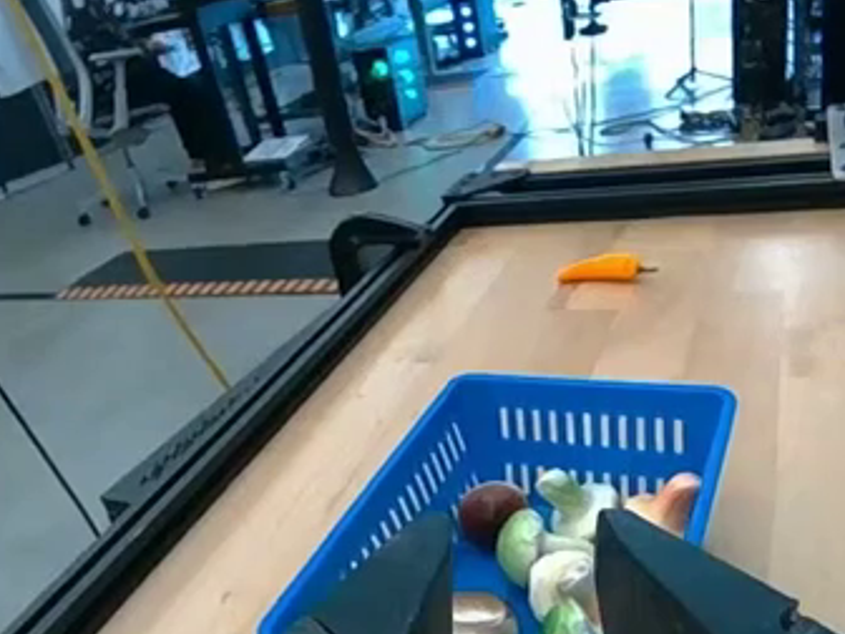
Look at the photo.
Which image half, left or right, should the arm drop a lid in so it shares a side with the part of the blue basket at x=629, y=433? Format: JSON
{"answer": "right"}
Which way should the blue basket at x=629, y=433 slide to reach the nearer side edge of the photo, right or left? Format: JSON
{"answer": "right"}
